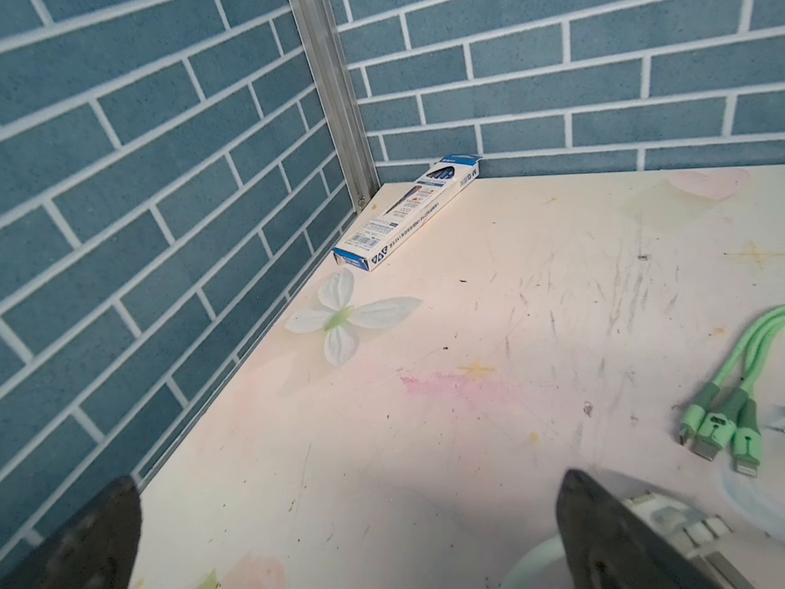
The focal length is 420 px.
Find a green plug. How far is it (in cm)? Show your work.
Location: (709, 393)
Endpoints: (680, 443), (712, 383)
Size in the image = √((712 - 680)² + (443 - 383)²) = 68 px
Actual size ≈ 3.6 cm
Depth = focal length · actual size / size in the image = 420 · 3.6 / 68 = 22.2 cm
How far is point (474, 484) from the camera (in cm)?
22.2
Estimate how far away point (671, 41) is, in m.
0.358
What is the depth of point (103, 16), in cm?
31.1
